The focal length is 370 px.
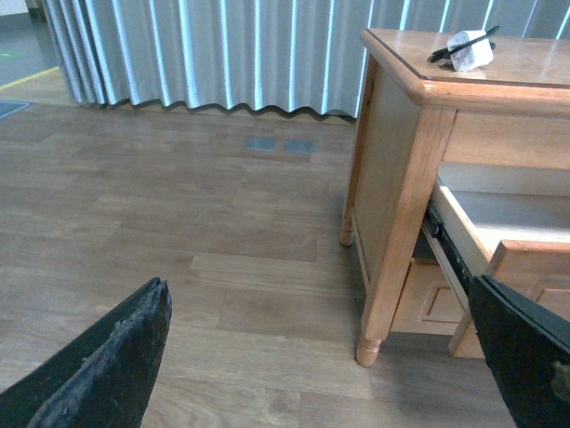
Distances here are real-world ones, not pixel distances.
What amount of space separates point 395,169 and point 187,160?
1.084m

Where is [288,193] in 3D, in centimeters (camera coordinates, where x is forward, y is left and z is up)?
(123.9, -1.2, 6.9)

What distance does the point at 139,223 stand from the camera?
1052mm

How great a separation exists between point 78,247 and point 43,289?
15.7 cm

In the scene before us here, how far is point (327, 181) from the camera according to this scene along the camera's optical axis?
131.3cm

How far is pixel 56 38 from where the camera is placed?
171.9 centimetres

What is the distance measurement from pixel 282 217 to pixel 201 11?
1.122m

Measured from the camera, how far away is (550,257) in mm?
316

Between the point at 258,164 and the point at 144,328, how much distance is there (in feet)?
4.453

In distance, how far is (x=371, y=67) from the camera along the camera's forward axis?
27.51 inches

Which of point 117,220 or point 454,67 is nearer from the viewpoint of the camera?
point 454,67

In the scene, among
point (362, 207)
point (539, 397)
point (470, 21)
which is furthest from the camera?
point (470, 21)

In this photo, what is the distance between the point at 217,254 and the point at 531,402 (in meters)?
0.903

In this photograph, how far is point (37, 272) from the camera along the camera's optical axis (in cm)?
87.0

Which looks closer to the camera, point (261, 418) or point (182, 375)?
point (261, 418)

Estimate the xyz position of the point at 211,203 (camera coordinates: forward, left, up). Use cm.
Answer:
(116.2, 23.0, 3.3)

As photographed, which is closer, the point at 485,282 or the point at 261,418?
the point at 485,282

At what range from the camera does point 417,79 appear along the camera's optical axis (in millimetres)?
382

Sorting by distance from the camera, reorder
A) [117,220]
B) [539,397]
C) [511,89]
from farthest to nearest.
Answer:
[117,220] → [511,89] → [539,397]

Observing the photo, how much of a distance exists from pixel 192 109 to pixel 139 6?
0.518m

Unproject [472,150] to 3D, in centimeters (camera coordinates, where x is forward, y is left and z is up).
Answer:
(42.2, -21.3, 7.2)

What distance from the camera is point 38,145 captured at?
1518 millimetres

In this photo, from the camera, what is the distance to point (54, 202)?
113.4cm
